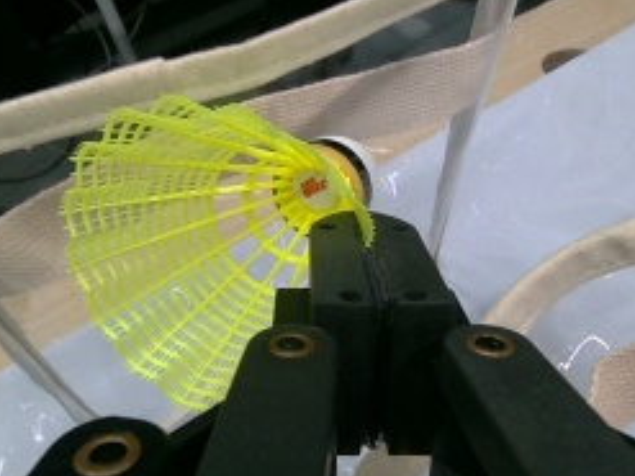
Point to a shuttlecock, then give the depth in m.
[188, 243], 0.156 m
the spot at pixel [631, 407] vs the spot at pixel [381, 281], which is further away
the spot at pixel [631, 407]
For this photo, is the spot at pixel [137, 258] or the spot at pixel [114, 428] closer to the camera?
the spot at pixel [114, 428]
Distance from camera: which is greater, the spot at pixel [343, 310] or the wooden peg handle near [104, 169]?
not in frame
